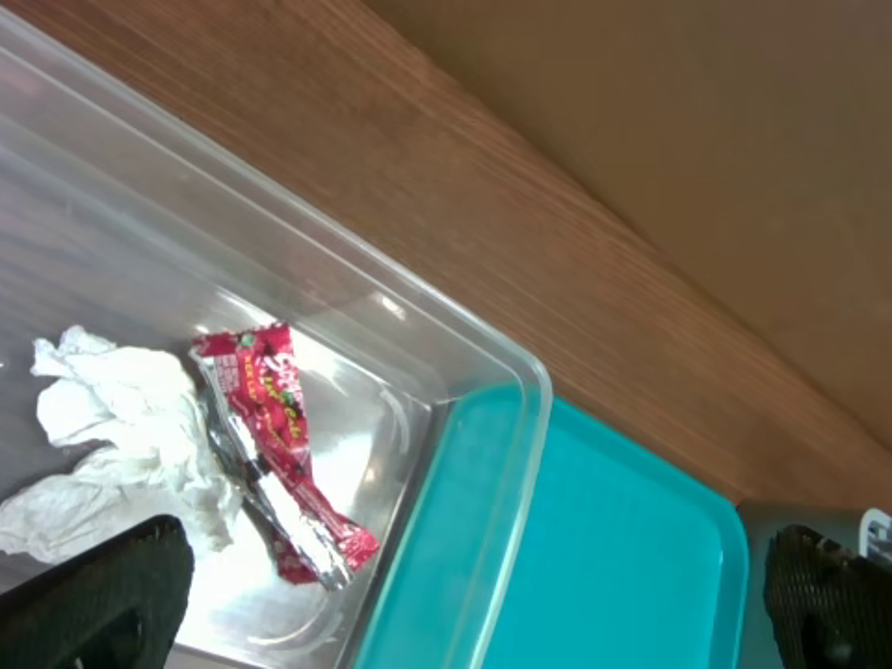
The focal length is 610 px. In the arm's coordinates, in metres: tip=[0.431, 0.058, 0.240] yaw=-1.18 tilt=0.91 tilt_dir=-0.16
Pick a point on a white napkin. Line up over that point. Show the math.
White napkin: at (118, 400)
Where the gripper would land: (203, 520)
Error right in the image ≈ -0.042 m
Error up in the image ≈ 0.051 m
Image right, in the arm's axes = (cos(yaw), sin(yaw)) = (cos(-1.18), sin(-1.18)) = (0.381, -0.925)
Image up, in the arm's axes = (-sin(yaw), cos(yaw)) = (0.925, 0.381)
Move = error right * image right + error up * image up = -0.042 * (0.381, -0.925) + 0.051 * (0.925, 0.381) = (0.031, 0.058) m
Target = tip + move = (0.431, 0.058) + (0.031, 0.058) = (0.462, 0.116) m
Distance to move = sqrt(0.031^2 + 0.058^2) = 0.066 m
Lined up before moving (within 0.02 m)? 0.066 >= 0.02, so no
